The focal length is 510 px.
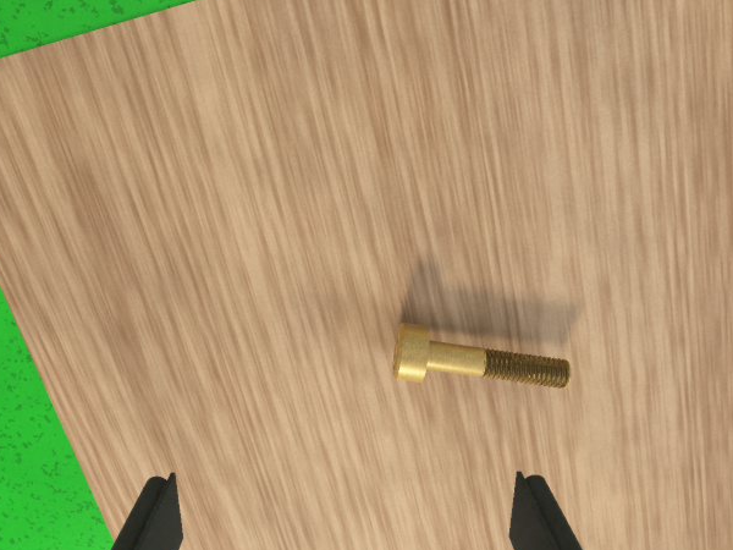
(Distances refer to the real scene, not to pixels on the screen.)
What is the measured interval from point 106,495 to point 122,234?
0.111 m

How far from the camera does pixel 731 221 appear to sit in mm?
169

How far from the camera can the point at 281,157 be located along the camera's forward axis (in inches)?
6.51

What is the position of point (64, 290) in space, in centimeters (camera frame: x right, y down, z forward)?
(-10.9, 0.5, 18.0)

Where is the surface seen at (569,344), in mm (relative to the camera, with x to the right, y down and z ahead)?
(70, 24, 182)

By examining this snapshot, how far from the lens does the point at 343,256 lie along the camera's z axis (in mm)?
175

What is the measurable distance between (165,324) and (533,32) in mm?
154

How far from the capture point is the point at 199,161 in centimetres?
16.6

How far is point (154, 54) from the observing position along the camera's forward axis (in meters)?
0.157

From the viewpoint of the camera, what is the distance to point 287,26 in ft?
0.505

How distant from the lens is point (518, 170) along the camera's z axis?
165mm

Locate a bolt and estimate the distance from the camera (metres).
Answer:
(470,361), 0.169 metres

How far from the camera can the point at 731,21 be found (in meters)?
0.152
